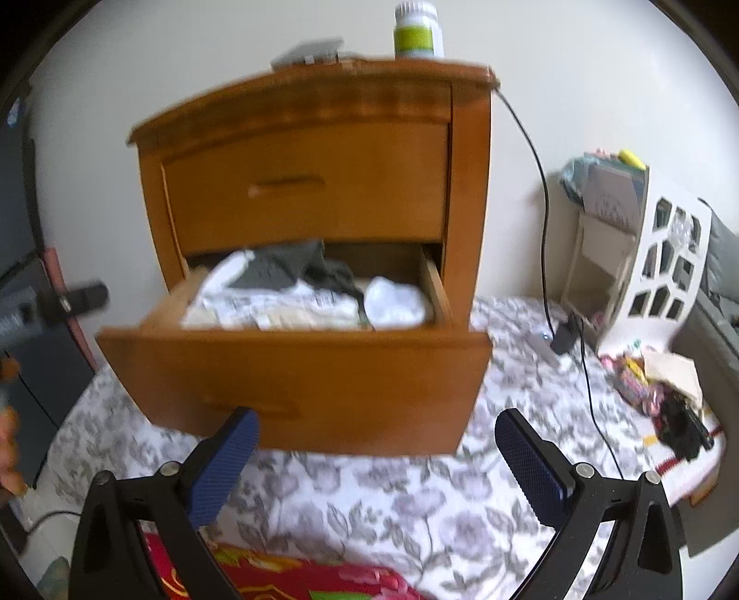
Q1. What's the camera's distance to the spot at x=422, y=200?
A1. about 30.4 centimeters

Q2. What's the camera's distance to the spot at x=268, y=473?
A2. about 35.3 centimeters

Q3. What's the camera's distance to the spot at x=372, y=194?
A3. about 30.4 centimeters

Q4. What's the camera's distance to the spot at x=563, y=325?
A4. about 47.3 centimeters

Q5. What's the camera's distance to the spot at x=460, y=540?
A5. about 26.7 centimeters

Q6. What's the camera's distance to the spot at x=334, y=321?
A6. about 26.6 centimeters

